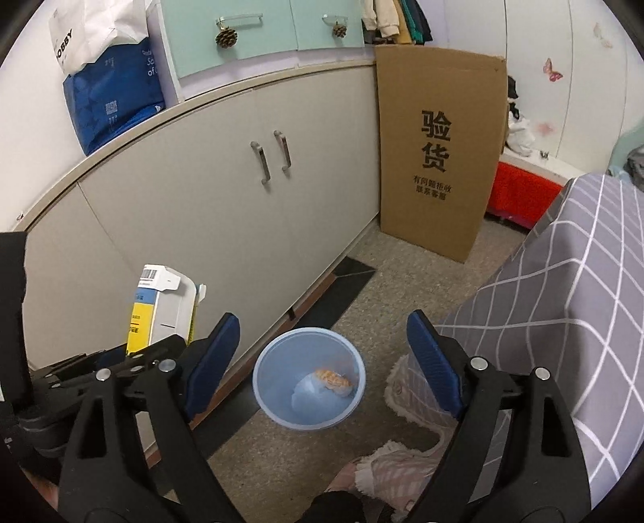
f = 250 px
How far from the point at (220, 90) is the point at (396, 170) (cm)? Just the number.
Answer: 70.9
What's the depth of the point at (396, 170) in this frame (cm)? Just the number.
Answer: 89.2
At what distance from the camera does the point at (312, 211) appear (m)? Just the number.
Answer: 0.735
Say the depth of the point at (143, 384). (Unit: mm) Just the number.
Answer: 54
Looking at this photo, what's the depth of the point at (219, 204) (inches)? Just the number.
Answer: 18.5
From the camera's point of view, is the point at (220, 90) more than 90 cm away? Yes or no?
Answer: No
